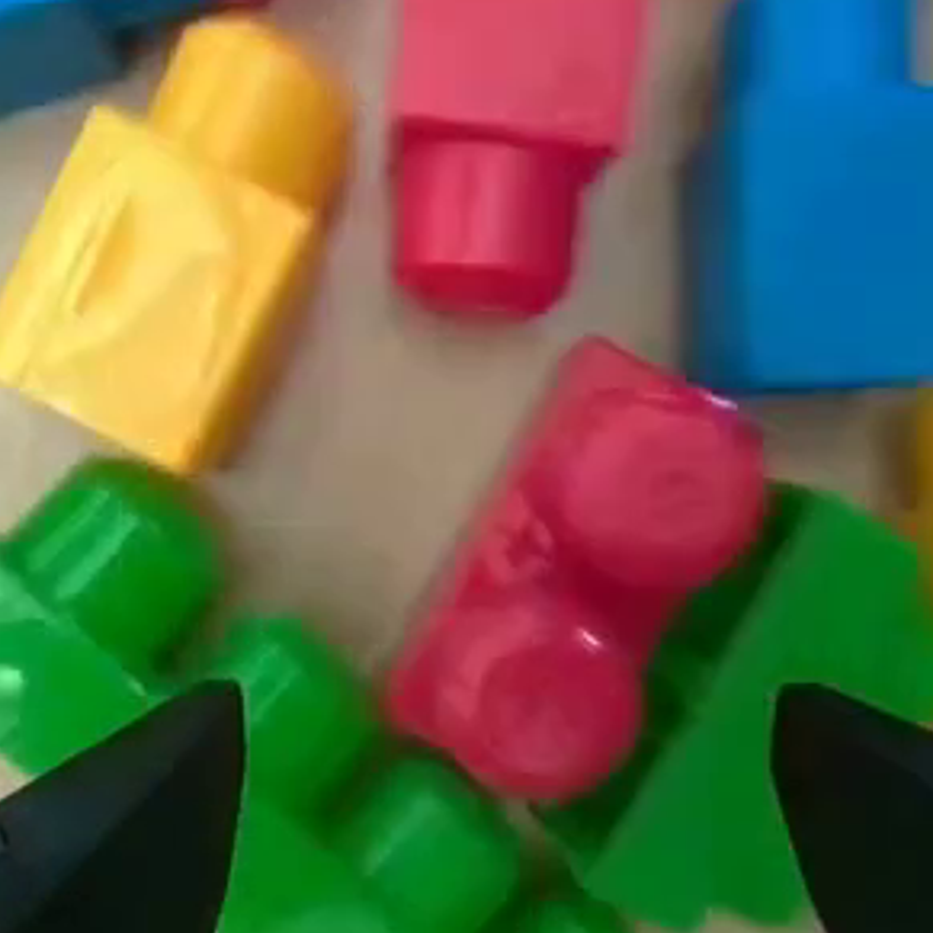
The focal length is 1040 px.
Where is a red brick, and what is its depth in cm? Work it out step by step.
Location: (565, 604)
Endpoints: (472, 771), (694, 388)
Size in the image = √((694 - 472)² + (771 - 388)²) = 443 px
Actual size ≈ 5.6 cm
Depth = focal length × actual size / size in the image = 1040 × 5.6 / 443 = 13.1 cm
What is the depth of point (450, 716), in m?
0.133
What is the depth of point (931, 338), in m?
0.136
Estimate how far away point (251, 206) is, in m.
0.129
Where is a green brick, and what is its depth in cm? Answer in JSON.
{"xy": [338, 793], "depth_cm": 14.7}
